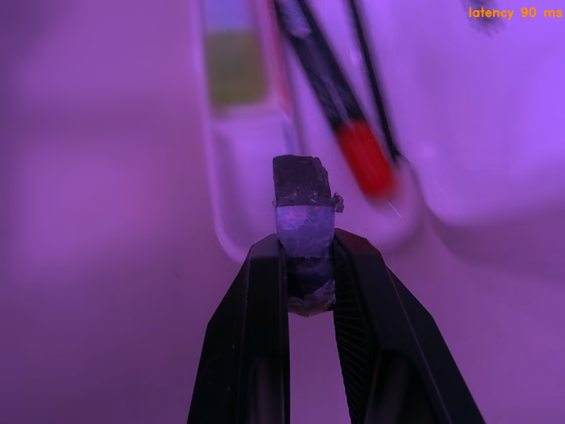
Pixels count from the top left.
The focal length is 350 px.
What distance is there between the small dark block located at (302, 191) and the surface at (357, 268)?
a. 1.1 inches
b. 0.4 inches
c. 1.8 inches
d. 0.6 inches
a
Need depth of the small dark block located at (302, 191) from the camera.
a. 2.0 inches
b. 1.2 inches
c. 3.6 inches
c
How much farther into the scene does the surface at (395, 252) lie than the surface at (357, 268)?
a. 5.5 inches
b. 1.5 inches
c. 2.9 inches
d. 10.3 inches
c
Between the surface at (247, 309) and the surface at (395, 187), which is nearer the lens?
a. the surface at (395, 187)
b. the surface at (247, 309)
b
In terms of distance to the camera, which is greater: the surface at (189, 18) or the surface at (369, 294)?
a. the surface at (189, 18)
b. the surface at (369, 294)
a
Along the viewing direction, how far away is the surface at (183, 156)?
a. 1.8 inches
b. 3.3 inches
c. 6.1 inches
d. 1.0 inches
c
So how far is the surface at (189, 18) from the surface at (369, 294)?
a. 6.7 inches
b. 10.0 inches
a
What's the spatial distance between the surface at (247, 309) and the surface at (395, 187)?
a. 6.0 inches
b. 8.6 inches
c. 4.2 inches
c
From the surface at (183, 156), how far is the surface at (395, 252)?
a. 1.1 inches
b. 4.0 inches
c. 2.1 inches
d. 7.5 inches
b
